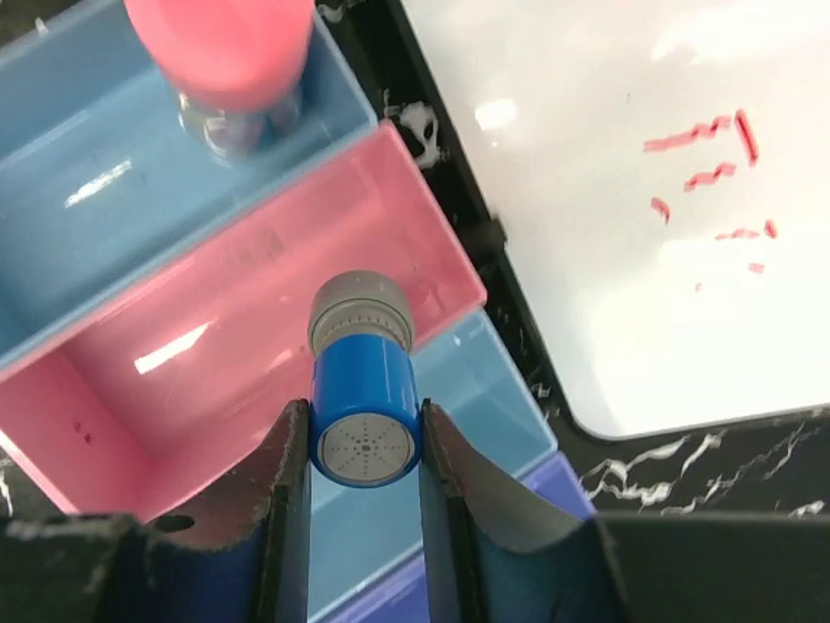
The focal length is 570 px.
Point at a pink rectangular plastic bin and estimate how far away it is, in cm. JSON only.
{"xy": [160, 391], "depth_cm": 26.1}
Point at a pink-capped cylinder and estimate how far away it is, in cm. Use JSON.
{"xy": [231, 45], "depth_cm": 12.1}
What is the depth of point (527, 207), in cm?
24.6
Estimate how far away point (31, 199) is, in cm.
23.2
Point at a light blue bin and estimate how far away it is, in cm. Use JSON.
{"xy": [60, 181], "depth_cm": 23.2}
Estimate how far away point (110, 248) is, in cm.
24.2
